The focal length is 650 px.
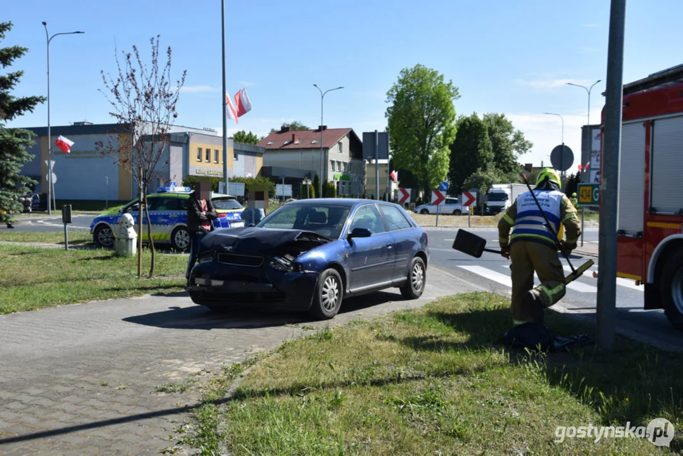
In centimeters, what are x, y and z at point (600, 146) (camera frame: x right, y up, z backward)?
(439, 138, -1101)

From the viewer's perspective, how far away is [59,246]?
19.0 metres

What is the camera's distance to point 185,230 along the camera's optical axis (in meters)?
18.6

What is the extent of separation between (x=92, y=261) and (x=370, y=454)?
12.3 meters

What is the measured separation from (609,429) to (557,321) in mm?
4127

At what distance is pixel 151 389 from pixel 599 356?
4.09 meters

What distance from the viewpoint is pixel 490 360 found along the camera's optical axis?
19.2 feet

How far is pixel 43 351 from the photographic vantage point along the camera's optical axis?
252 inches

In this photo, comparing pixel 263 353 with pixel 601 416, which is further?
pixel 263 353

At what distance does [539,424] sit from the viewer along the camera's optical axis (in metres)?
4.22

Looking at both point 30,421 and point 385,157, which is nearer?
point 30,421

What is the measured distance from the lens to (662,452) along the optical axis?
3787 millimetres

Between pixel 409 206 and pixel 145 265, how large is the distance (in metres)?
52.2

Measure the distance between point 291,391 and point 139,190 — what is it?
873cm

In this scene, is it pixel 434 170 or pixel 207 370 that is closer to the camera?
pixel 207 370

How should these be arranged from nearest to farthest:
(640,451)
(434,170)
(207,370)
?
(640,451), (207,370), (434,170)

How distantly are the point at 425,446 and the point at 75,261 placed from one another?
12.5 metres

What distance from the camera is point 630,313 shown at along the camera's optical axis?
9.84 meters

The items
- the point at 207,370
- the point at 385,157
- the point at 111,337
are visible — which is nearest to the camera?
the point at 207,370

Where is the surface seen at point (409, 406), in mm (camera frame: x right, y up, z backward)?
(477, -1248, -4531)

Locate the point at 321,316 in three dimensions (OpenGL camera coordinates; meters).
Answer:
(-0.26, -1.12, -8.27)

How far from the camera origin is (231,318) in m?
8.43

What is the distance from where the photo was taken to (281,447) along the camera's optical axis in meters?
3.77
